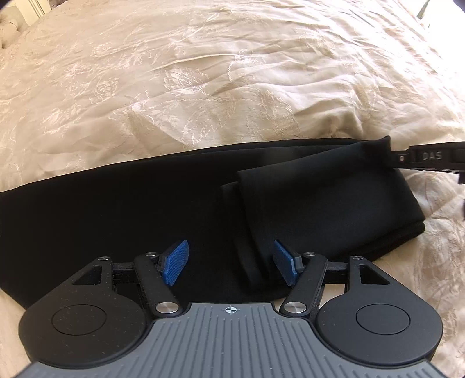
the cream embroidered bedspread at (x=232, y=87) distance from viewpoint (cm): 21.9
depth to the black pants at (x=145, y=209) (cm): 17.1
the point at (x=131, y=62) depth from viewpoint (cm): 24.9
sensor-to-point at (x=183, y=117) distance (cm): 20.7
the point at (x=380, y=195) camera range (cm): 16.8
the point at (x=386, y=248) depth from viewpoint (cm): 15.8
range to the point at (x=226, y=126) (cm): 20.2
